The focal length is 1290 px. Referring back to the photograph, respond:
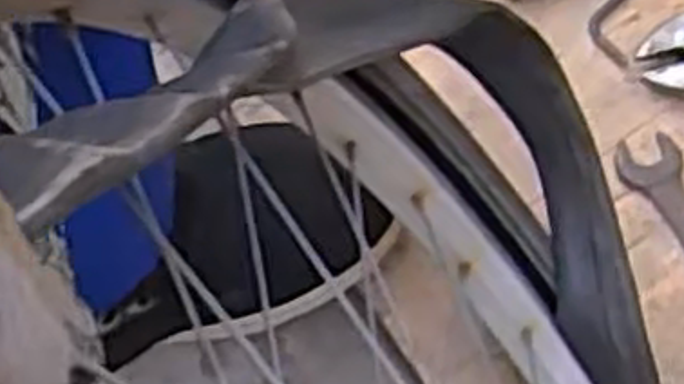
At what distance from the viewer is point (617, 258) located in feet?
1.86

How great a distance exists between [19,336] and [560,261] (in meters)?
0.44

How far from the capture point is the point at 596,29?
0.69 metres

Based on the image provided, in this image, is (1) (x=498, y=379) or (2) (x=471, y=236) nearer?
(2) (x=471, y=236)

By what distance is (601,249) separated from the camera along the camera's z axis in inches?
22.42

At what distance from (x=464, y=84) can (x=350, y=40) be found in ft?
0.63

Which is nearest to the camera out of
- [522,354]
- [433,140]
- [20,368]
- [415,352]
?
[20,368]

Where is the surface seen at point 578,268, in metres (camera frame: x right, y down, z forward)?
(0.105, 0.034, 0.571)

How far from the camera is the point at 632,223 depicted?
26.17 inches

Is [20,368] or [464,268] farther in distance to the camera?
[464,268]

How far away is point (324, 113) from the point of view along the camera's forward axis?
19.91 inches

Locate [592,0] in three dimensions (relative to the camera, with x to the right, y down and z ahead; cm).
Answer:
(13.6, -10.4, 69.0)

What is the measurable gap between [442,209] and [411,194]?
0.02 m

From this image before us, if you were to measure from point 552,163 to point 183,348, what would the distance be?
0.23 meters

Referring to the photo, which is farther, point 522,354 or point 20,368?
point 522,354

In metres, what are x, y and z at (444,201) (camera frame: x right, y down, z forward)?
(0.044, 0.004, 0.552)

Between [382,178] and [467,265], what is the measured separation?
0.06m

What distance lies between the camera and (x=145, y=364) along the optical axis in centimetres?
67.9

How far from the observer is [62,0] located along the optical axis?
14.18 inches

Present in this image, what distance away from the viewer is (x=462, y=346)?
2.116ft

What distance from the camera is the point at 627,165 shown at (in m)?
0.67

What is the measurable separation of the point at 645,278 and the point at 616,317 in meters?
0.10

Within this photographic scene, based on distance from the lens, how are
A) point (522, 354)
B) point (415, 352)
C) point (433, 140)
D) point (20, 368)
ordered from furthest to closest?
point (415, 352) > point (522, 354) > point (433, 140) > point (20, 368)
